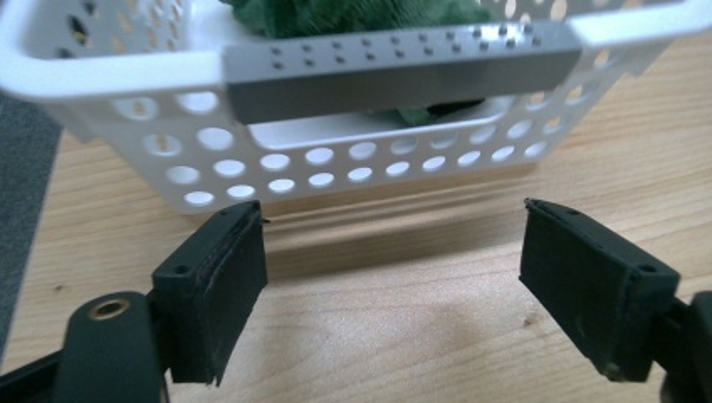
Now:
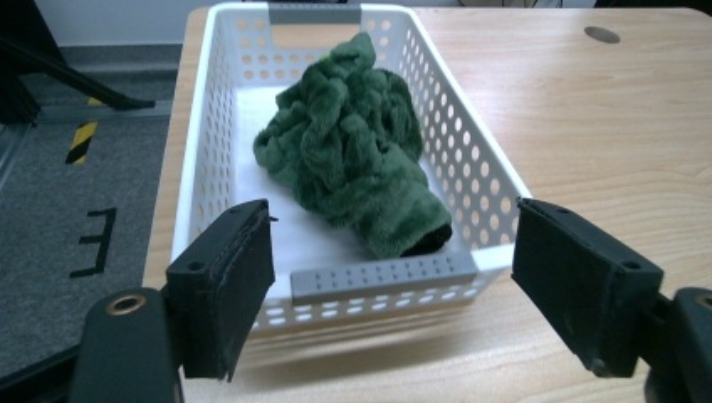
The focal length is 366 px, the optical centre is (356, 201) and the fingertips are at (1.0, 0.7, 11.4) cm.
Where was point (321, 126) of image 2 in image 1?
out of view
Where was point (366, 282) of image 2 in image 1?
[373, 61]
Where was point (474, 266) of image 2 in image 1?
[577, 39]
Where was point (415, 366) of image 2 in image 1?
[455, 255]
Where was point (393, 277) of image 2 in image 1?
[426, 54]
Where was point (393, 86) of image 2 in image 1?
out of view
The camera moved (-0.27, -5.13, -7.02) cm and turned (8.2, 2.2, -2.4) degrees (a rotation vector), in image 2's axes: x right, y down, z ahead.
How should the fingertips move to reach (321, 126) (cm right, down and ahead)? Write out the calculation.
In image 1: out of view, so can't triangulate
Depth by eye: about 19.3 cm
Right of the camera = (x - centre x) * depth / focal length = (321 - 356) * 19.3 / 366 = -1.8 cm
Down from the camera = (y - centre y) * depth / focal length = (126 - 201) * 19.3 / 366 = -4.0 cm
Offset = (right, down, depth) - fingertips = (-1.8, -4.0, 19.3) - (1.0, 0.7, 11.4) = (-2.8, -4.7, 7.9) cm
Would the fingertips close on that exact spot? no
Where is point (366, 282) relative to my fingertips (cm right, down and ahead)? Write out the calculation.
In image 1: (373, 61)
Lens distortion: small
Corrected for the turn = (373, 61) rotated by (-8.2, -2.2, 2.4) degrees = (363, 119)
Parallax in y = 119 - 282 = -163 px
Pixels from centre = 119 - 201 = -82 px
Depth = (focal length * move down - pixels from centre * move ahead) / parallax = (366 * (-5.13) - (-82) * (-7.02)) / (-163) = (-1877.58 - 575.64) / (-163) = -2453.22 / (-163) = 15.1 cm
Right of the camera = (x - centre x) * depth / focal length = (366 - 356) * 15.1 / 366 = 0.4 cm
Down from the camera = (y - centre y) * depth / focal length = (282 - 201) * 15.1 / 366 = 3.3 cm
Offset = (right, down, depth) - fingertips = (0.4, 3.3, 15.1) - (1.0, 0.7, 11.4) = (-0.6, 2.6, 3.7) cm
Would the fingertips close on that exact spot? no
